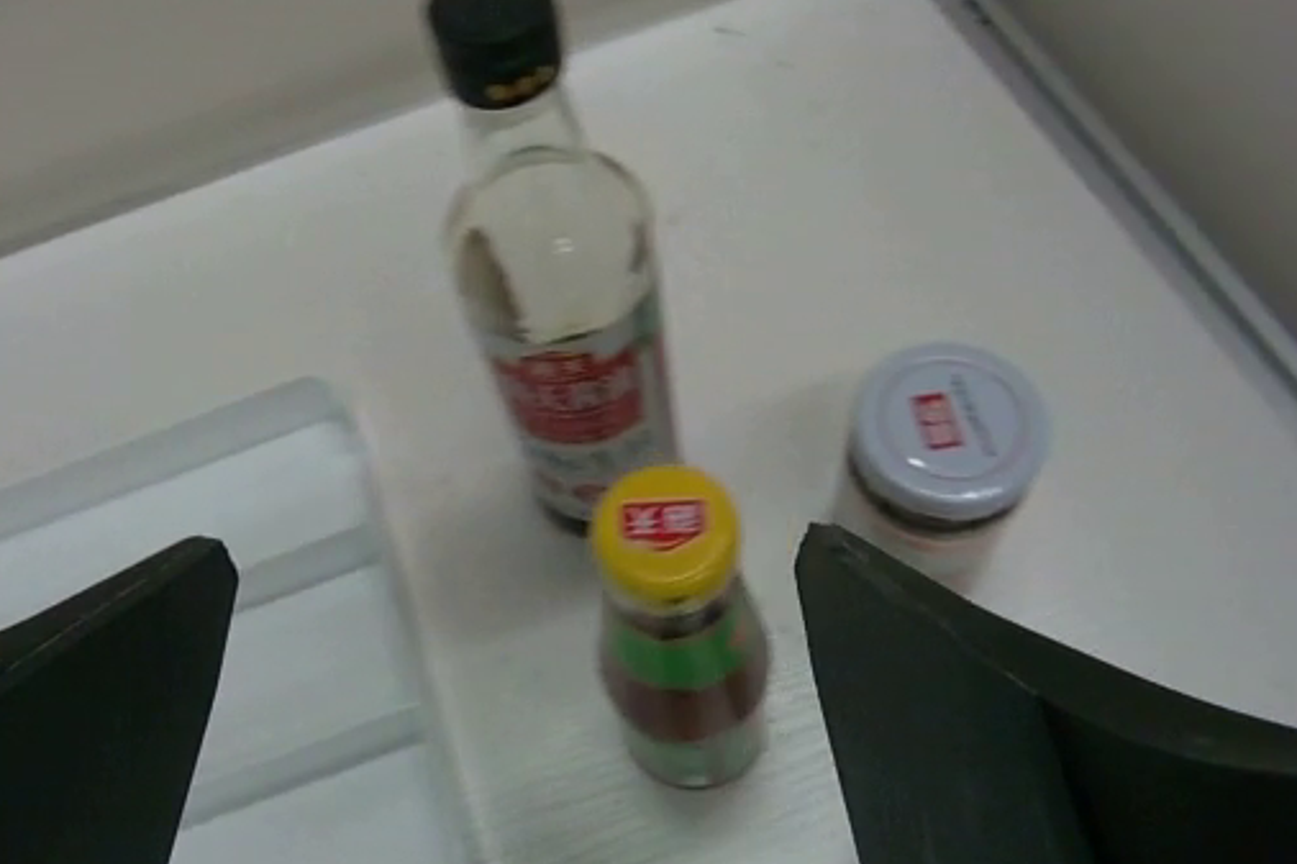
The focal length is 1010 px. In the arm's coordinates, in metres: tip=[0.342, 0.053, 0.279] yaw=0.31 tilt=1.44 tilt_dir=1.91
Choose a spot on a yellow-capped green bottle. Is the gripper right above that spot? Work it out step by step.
Yellow-capped green bottle: pixel (675, 637)
Where the gripper would land: (670, 851)
Gap right in the image ≈ 0.018 m
Gap up in the image ≈ 0.020 m
Image right, in the arm's axes = (cos(yaw), sin(yaw)) = (cos(0.31), sin(0.31)) = (0.952, 0.305)
Image up, in the arm's axes = (-sin(yaw), cos(yaw)) = (-0.305, 0.952)
Move = gap right * image right + gap up * image up = 0.018 * (0.952, 0.305) + 0.020 * (-0.305, 0.952) = (0.011, 0.025) m
New position = tip + move = (0.342, 0.053) + (0.011, 0.025) = (0.353, 0.078) m
Distance to move = sqrt(0.011^2 + 0.025^2) = 0.027 m
Lined up (within 0.02 m)? 0.027 >= 0.02, so no
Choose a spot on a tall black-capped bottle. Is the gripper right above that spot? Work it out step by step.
Tall black-capped bottle: pixel (554, 301)
Where the gripper would land: (670, 851)
Gap right in the image ≈ -0.009 m
Gap up in the image ≈ 0.123 m
Image right, in the arm's axes = (cos(yaw), sin(yaw)) = (cos(0.31), sin(0.31)) = (0.952, 0.305)
Image up, in the arm's axes = (-sin(yaw), cos(yaw)) = (-0.305, 0.952)
Move = gap right * image right + gap up * image up = -0.009 * (0.952, 0.305) + 0.123 * (-0.305, 0.952) = (-0.046, 0.114) m
New position = tip + move = (0.342, 0.053) + (-0.046, 0.114) = (0.296, 0.167) m
Distance to move = sqrt((-0.046)^2 + 0.114^2) = 0.123 m
Lined up (within 0.02 m)? 0.123 >= 0.02, so no
